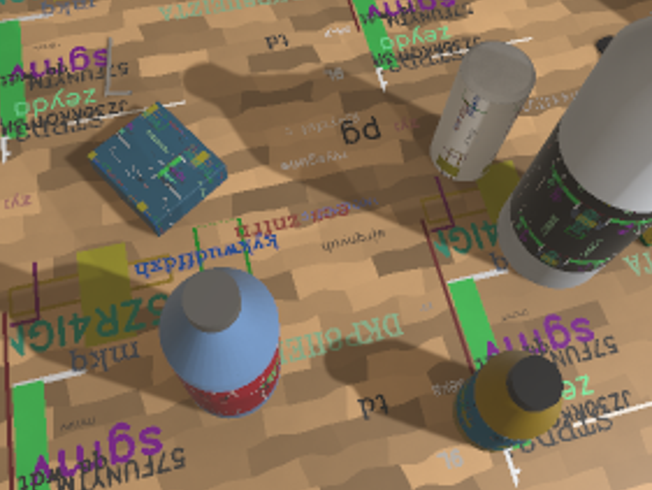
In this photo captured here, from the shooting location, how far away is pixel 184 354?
42.0cm

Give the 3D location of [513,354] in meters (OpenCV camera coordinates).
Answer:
(0.118, 0.066, 0.478)

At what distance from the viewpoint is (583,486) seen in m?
0.542

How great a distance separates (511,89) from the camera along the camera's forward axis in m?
0.495

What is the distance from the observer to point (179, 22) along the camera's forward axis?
0.661 m

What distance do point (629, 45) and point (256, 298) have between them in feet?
0.807

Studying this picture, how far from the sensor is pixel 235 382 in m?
0.430

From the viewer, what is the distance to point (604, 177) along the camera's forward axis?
42.6 cm

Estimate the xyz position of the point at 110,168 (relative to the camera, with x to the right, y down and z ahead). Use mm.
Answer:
(-170, -61, 577)

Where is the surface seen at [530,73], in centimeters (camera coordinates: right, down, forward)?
(14.2, -11.9, 50.1)

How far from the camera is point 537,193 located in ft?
1.657

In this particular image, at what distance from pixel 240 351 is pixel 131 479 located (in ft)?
0.559

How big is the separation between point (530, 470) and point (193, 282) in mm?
293

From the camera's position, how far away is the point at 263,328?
428 mm

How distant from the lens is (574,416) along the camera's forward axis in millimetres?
558
